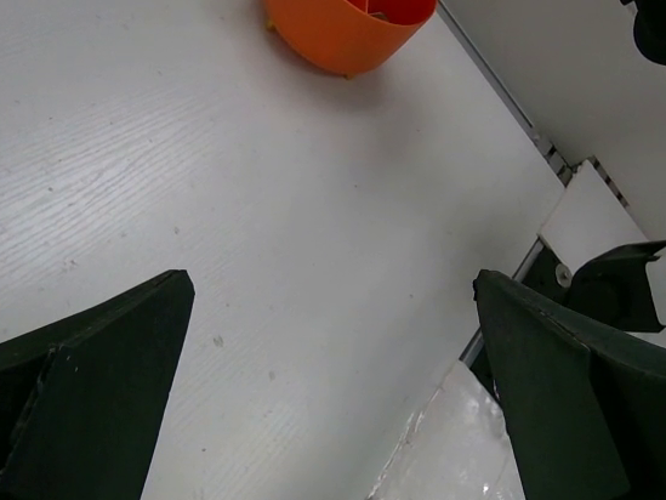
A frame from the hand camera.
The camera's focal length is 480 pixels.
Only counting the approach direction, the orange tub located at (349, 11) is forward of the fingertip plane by 286 millimeters.
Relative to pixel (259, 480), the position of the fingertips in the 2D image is higher.
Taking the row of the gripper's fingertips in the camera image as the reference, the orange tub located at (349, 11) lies above it.
